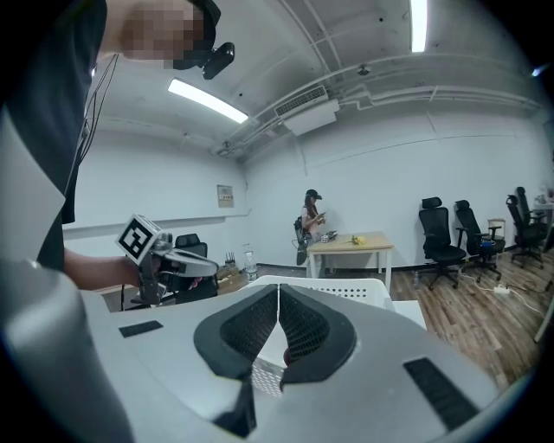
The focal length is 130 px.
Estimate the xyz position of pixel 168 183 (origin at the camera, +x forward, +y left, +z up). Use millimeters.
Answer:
(2014, 2063, 694)

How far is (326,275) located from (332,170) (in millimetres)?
1966

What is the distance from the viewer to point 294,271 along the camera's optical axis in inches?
112.19

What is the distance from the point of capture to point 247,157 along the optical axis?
343.3 cm

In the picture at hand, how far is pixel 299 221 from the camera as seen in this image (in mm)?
2096

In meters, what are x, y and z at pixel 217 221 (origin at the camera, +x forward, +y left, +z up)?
(2.888, 1.389, -0.012)

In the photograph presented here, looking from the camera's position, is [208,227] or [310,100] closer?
[310,100]

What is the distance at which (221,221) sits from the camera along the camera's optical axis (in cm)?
295.6

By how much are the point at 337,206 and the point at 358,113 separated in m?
1.864

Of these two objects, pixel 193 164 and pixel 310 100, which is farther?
pixel 193 164

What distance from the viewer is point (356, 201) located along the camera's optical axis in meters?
2.088

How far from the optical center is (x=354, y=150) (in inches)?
78.92

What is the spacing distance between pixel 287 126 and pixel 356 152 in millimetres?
1325

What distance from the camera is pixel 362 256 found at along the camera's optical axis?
2068mm

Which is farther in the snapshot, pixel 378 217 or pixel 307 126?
pixel 307 126

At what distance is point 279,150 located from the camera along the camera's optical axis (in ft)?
9.507

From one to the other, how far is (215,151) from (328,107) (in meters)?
2.534

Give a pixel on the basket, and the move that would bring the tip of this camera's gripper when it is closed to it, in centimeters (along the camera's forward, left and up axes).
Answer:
[346, 292], offset (19.5, -19.1, -13.7)
